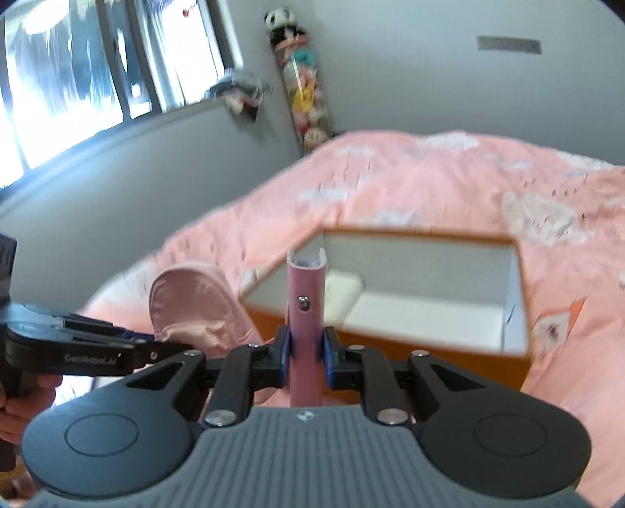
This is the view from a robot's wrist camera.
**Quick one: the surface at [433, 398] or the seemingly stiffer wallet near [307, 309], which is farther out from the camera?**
The seemingly stiffer wallet near [307, 309].

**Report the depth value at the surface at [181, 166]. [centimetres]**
147.8 centimetres.

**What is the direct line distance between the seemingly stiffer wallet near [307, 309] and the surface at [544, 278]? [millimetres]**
418 millimetres.

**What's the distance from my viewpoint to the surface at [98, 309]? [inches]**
15.1 inches.

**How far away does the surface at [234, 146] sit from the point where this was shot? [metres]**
1.761 metres.

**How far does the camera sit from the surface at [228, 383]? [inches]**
2.8 inches.

